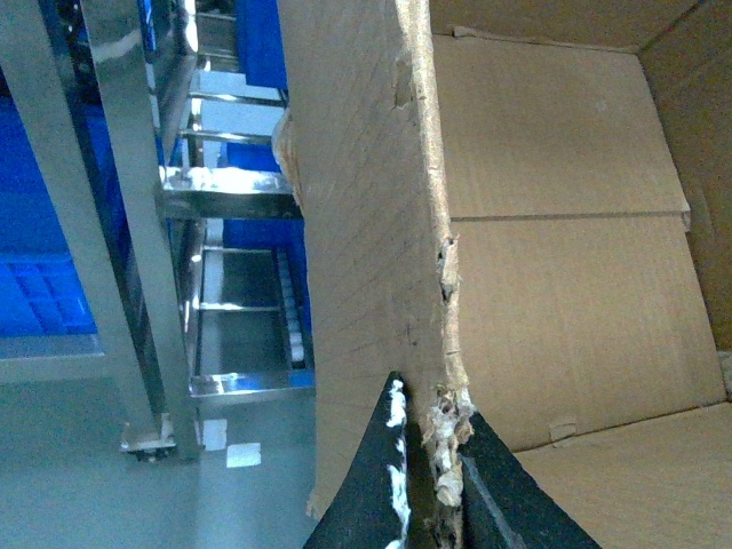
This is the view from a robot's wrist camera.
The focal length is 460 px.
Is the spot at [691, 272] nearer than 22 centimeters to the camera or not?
no
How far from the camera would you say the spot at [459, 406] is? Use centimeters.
Somewhere near 7.7 centimeters.
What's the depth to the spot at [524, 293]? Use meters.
Its depth is about 0.305 meters.
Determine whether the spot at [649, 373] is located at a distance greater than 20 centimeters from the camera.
yes
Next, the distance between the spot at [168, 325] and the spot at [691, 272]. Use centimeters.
~57.6 centimeters
